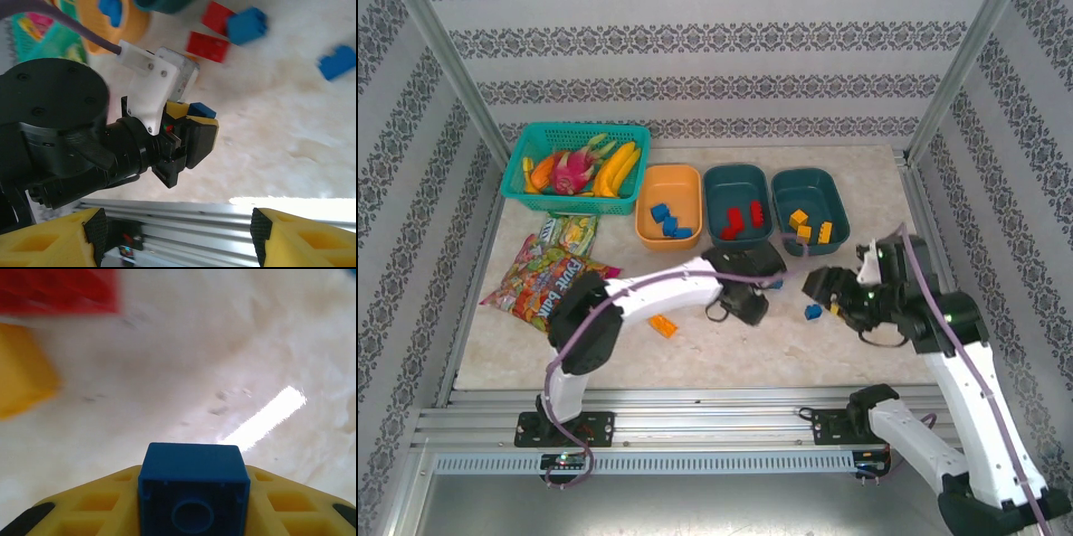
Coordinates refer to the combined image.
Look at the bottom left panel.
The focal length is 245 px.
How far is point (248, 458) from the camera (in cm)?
16.4
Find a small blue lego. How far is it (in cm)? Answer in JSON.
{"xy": [194, 486], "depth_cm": 7.1}
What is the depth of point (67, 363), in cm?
14.5
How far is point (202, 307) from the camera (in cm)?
14.5
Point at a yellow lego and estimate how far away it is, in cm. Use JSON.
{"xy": [18, 369], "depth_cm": 11.5}
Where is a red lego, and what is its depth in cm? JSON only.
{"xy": [56, 276], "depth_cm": 11.6}
